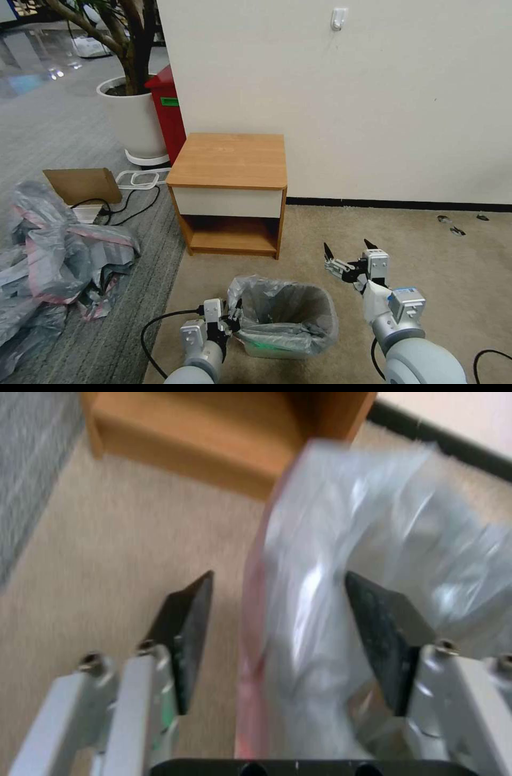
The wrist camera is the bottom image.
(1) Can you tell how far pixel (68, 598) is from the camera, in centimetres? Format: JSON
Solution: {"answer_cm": 33.9}
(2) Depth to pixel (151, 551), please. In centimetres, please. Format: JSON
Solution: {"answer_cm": 39.8}
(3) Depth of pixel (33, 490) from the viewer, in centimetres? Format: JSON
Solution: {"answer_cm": 38.0}
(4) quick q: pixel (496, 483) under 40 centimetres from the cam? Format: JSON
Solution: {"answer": false}
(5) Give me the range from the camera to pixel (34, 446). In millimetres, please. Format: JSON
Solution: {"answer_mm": 408}
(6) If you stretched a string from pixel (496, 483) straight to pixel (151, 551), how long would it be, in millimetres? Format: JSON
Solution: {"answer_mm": 1096}
